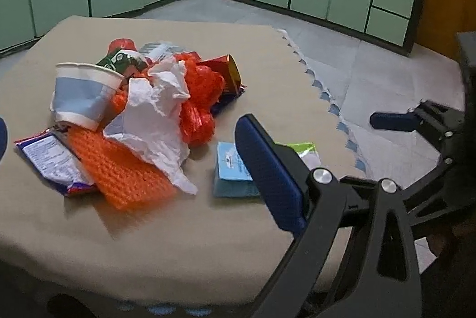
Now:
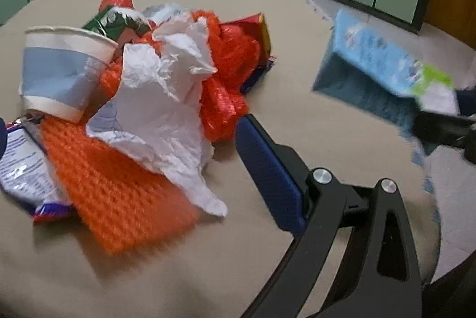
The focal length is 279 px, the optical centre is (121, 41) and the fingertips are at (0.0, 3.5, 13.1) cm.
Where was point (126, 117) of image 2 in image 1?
[130, 125]
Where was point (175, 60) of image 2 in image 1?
[162, 89]
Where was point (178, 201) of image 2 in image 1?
[163, 181]
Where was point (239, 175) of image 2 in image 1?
[207, 169]
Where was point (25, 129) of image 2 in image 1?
[54, 136]
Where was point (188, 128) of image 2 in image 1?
[171, 134]
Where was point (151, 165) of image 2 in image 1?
[146, 157]
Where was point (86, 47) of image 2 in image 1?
[101, 78]
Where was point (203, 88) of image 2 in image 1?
[181, 107]
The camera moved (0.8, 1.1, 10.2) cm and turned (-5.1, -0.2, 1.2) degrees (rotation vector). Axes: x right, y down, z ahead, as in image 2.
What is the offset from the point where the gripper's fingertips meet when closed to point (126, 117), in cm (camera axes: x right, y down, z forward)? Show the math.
Same point in image 1: (130, 125)
Lens distortion: too large to triangulate
Depth ≈ 16.1 cm
Right of the camera = (x - centre x) · depth / focal length = (126 - 121) · 16.1 / 279 = 0.3 cm
Down from the camera = (y - centre y) · depth / focal length = (117 - 41) · 16.1 / 279 = 4.4 cm
Offset = (right, down, depth) - fingertips = (0.3, 4.4, 16.1) - (0.0, 3.5, 13.1) = (0.3, 0.9, 3.0) cm
Between the fingers? no
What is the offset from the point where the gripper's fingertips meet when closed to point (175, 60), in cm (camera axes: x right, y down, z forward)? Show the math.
Same point in image 1: (162, 89)
Lens distortion: too large to triangulate
Depth ≈ 17.1 cm
Right of the camera = (x - centre x) · depth / focal length = (175 - 121) · 17.1 / 279 = 3.3 cm
Down from the camera = (y - centre y) · depth / focal length = (60 - 41) · 17.1 / 279 = 1.2 cm
Offset = (right, down, depth) - fingertips = (3.3, 1.2, 17.1) - (0.0, 3.5, 13.1) = (3.3, -2.3, 4.0) cm
Between the fingers? no
